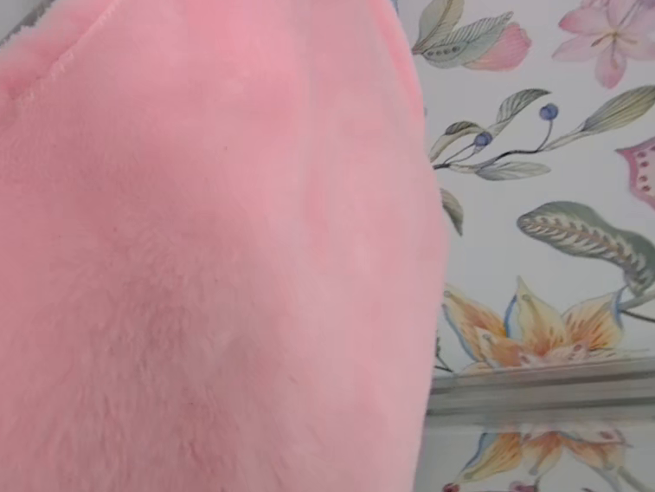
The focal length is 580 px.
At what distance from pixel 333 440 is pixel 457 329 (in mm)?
488

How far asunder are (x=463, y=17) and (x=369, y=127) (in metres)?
0.253

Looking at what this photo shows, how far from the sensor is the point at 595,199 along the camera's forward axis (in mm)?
551

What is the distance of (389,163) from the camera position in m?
0.299

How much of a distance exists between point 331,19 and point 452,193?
32.9cm

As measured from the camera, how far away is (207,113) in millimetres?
179

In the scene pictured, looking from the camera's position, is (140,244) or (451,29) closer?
(140,244)

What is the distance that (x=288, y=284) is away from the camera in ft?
0.602

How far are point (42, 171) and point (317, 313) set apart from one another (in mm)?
101

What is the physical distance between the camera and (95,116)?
14.9 centimetres

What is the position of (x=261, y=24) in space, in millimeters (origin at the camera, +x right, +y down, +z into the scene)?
(-25, -72, 209)

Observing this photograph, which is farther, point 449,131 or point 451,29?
point 449,131

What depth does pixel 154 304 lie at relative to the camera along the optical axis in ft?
0.456

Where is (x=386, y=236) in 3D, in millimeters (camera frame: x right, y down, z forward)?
(22, -3, 276)

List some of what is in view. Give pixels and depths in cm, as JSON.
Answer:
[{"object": "pink blanket", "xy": [119, 280], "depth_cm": 13.6}]

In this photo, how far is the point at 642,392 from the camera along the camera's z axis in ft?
1.990

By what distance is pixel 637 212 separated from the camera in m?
0.549

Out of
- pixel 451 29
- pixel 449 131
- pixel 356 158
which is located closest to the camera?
pixel 356 158
